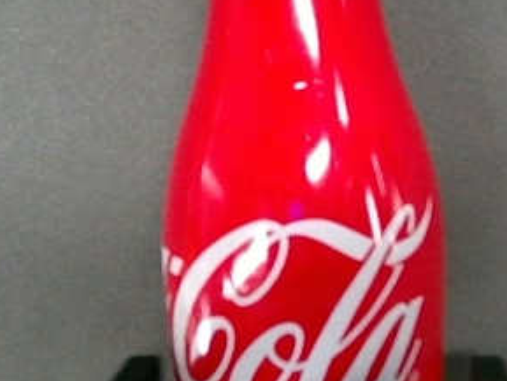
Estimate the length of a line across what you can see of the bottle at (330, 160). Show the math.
True size: about 4.2 cm
Opposite edges: (174, 160), (430, 160)
Size in pixels = 430 - 174 = 256 px
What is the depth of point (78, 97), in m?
0.15
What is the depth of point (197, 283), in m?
0.10
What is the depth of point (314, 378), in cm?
9.9
